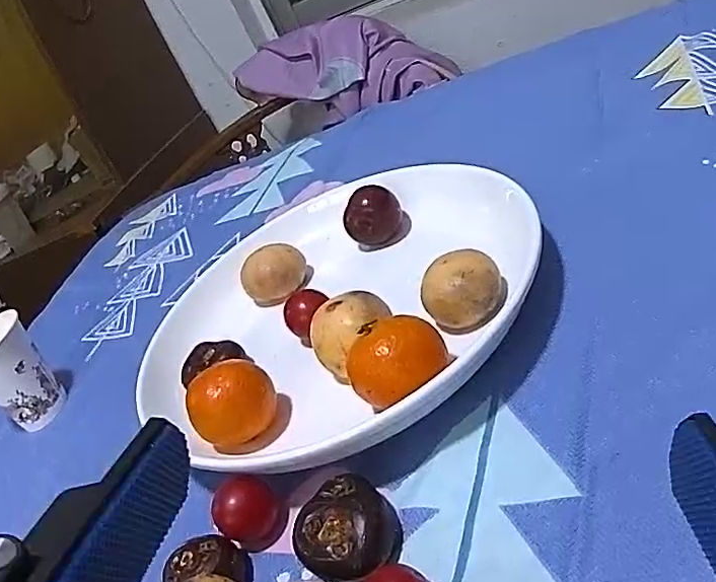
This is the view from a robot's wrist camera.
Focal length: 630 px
pixel column 637, row 96 distance from viewpoint:
0.43m
pixel column 52, row 272 distance from viewpoint:
1.30m
pixel column 98, row 346 distance from viewpoint:
0.54m
pixel column 455, row 182 distance from viewpoint:
0.40m
